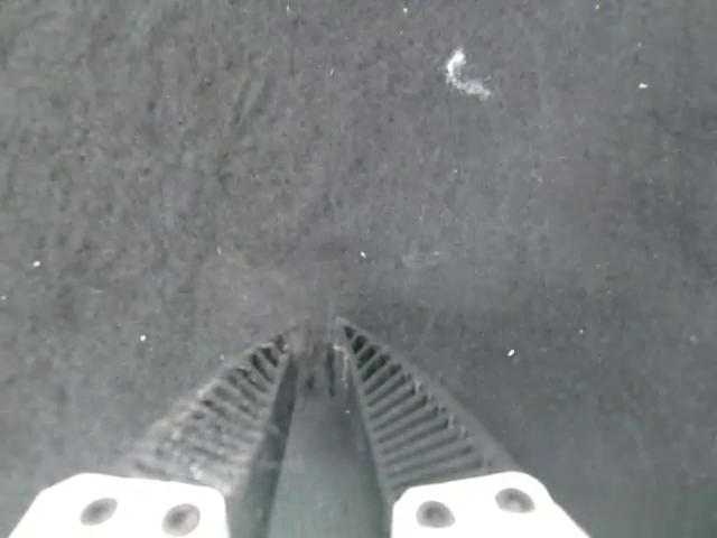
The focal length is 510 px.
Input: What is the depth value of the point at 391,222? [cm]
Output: 13.9
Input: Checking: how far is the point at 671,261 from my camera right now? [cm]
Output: 13.6
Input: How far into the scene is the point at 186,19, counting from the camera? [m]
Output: 0.143
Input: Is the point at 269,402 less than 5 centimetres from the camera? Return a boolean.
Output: false
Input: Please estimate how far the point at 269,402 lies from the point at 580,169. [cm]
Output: 10.2
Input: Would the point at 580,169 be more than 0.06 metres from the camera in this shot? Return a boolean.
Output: true
